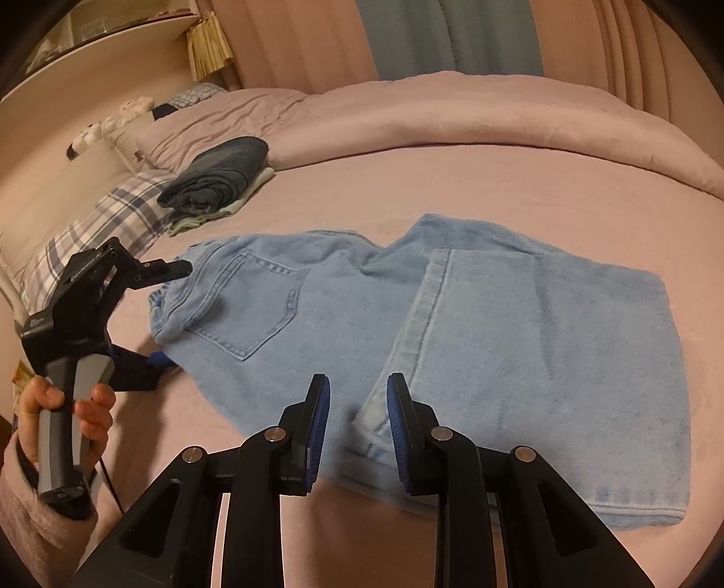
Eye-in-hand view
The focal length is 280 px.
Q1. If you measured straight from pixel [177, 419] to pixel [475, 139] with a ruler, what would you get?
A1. about 57.4 centimeters

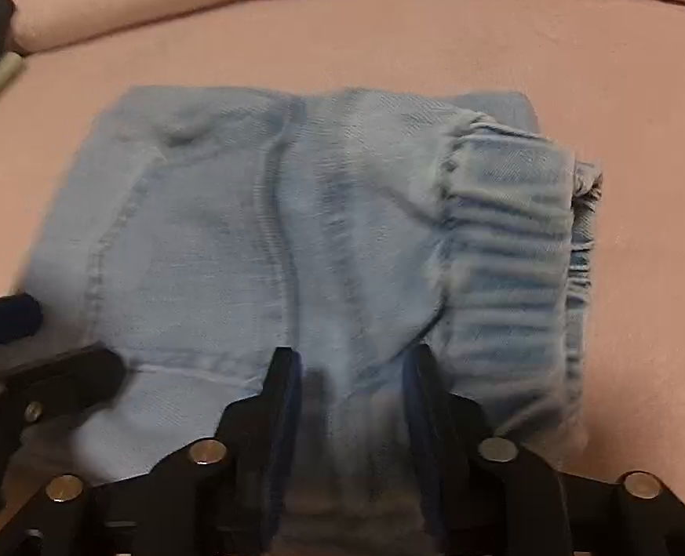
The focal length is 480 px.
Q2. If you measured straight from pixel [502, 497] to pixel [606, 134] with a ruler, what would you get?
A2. about 19.5 centimeters

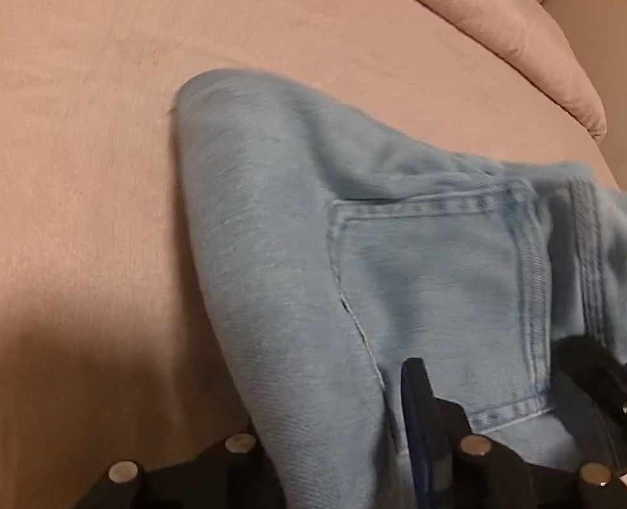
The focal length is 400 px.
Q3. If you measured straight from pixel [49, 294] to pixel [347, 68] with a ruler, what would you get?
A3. about 24.9 centimeters

